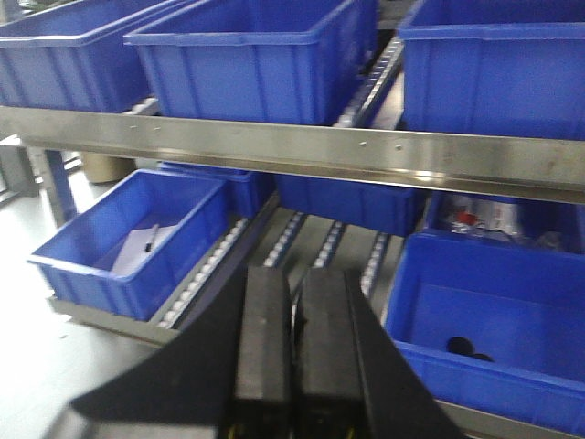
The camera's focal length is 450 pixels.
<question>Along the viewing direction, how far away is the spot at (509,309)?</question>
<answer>The spot at (509,309) sits about 108.4 centimetres away.</answer>
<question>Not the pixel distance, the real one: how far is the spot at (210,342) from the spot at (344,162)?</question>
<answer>Best guess: 69.5 centimetres.</answer>
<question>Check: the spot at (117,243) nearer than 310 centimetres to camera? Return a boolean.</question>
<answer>True</answer>
